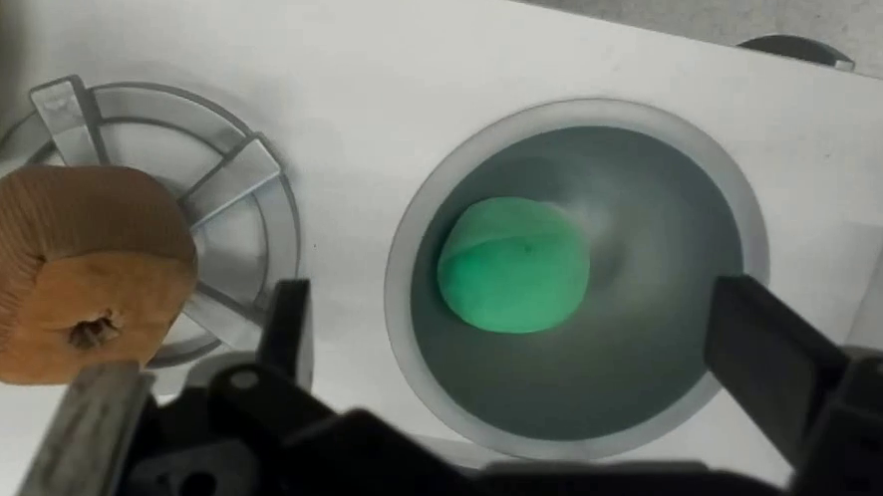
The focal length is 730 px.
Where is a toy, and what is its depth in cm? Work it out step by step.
Location: (515, 266)
Edges: (437, 260), (589, 270)
Span in pixels = sqrt((589 - 437)^2 + (270 - 260)^2) = 152 px
Real span ≈ 6.6 cm
Distance = focal length * real span / span in pixels = 730 * 6.6 / 152 = 31.7 cm
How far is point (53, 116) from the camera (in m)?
0.264
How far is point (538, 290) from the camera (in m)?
0.307
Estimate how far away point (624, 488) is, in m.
0.095
